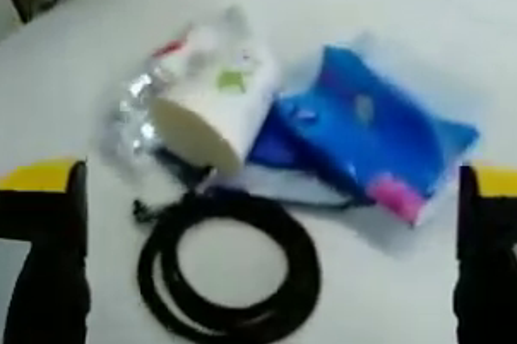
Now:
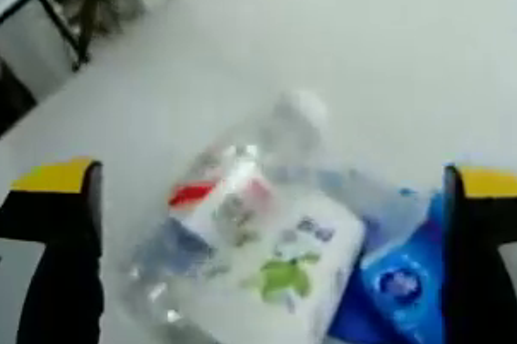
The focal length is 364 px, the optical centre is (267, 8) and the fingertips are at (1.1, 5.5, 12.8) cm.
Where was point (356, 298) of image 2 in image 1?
[274, 126]
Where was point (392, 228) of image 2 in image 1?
[300, 82]
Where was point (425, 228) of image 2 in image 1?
[321, 82]
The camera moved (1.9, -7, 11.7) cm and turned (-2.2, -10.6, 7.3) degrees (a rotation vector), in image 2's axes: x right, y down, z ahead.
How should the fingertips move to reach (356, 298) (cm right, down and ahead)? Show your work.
Same point in image 1: (274, 126)
Lens distortion: too large to triangulate
Depth ≈ 13.3 cm
Right of the camera ≈ 4.4 cm
Down from the camera ≈ 14.4 cm
From the fingertips = (right, down, depth) - fingertips = (4.4, 14.4, 13.3) - (1.1, 5.5, 12.8) = (3.3, 8.9, 0.5) cm
Would closing now pinch that exact spot? no
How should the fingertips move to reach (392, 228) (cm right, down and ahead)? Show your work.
Same point in image 1: (300, 82)
Lens distortion: too large to triangulate
Depth ≈ 16.6 cm
Right of the camera ≈ 6.9 cm
Down from the camera ≈ 12.2 cm
From the fingertips = (right, down, depth) - fingertips = (6.9, 12.2, 16.6) - (1.1, 5.5, 12.8) = (5.8, 6.7, 3.8) cm
Would closing now pinch that exact spot? no
